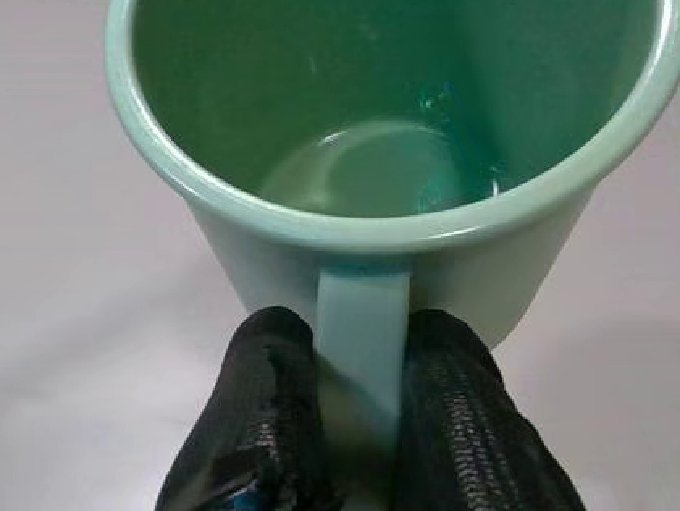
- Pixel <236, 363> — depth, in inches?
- 2.9 in
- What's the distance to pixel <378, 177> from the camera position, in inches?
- 6.6 in
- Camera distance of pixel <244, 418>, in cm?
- 6.5 cm
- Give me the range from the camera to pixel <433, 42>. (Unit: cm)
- 14.8 cm
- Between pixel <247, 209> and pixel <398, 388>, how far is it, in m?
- 0.028 m
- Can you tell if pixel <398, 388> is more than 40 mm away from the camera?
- yes
